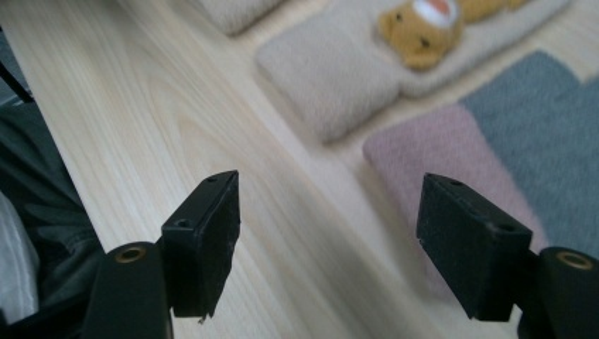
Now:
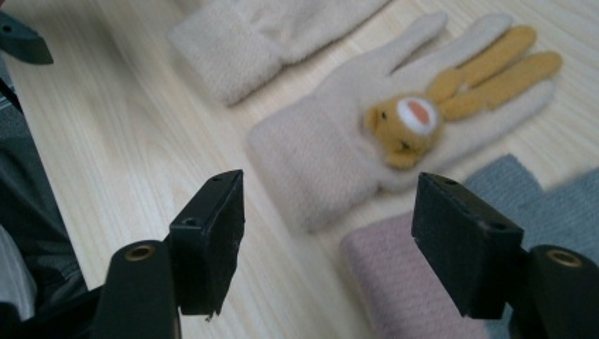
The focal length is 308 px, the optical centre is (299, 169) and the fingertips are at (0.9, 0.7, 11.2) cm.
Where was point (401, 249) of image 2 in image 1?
[432, 142]
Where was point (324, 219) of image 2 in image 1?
[343, 125]
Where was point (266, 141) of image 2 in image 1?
[275, 55]
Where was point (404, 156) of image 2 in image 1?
[425, 55]
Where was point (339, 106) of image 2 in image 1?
[349, 18]
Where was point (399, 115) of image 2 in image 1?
[415, 11]
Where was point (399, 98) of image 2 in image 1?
out of view
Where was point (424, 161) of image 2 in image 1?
[447, 61]
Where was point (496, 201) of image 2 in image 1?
[529, 95]
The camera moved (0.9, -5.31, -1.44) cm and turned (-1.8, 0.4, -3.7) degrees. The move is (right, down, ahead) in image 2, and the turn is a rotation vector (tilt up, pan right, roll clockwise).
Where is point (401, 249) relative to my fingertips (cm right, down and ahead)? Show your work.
Same point in image 1: (432, 142)
Lens distortion: small
With the camera's turn undone = (432, 142) rotated by (1.8, -0.4, 3.7) degrees = (432, 141)
Parallax in y = 141 − 249 = -108 px
Pixels from centre = 141 − 169 = -28 px
Depth = (focal length × move down − pixels from centre × move ahead) ÷ parallax = (308 × (-5.31) − (-28) × (-1.44)) ÷ (-108) = (-1635.48 − 40.32) ÷ (-108) = -1675.8 ÷ (-108) = 15.5 cm
Right of the camera = (x − centre x) × depth ÷ focal length = (401 − 299) × 15.5 ÷ 308 = 5.1 cm
Down from the camera = (y − centre y) × depth ÷ focal length = (249 − 169) × 15.5 ÷ 308 = 4.0 cm
From the fingertips = (right, down, depth) − fingertips = (5.1, 4.0, 15.5) − (0.9, 0.7, 11.2) = (4.2, 3.3, 4.3) cm
Would the fingertips close on that exact spot? no
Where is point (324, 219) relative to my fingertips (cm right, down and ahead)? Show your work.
Same point in image 1: (343, 125)
Lens distortion: small
With the camera's turn undone = (343, 125) rotated by (1.8, -0.4, 3.7) degrees = (344, 118)
Parallax in y = 118 − 219 = -101 px
Pixels from centre = 118 − 169 = -51 px
Depth = (focal length × move down − pixels from centre × move ahead) ÷ parallax = (308 × (-5.31) − (-51) × (-1.44)) ÷ (-101) = (-1635.48 − 73.44) ÷ (-101) = -1708.92 ÷ (-101) = 16.9 cm
Right of the camera = (x − centre x) × depth ÷ focal length = (324 − 299) × 16.9 ÷ 308 = 1.4 cm
Down from the camera = (y − centre y) × depth ÷ focal length = (219 − 169) × 16.9 ÷ 308 = 2.7 cm
From the fingertips = (right, down, depth) − fingertips = (1.4, 2.7, 16.9) − (0.9, 0.7, 11.2) = (0.5, 2.0, 5.7) cm
Would the fingertips close on that exact spot? no
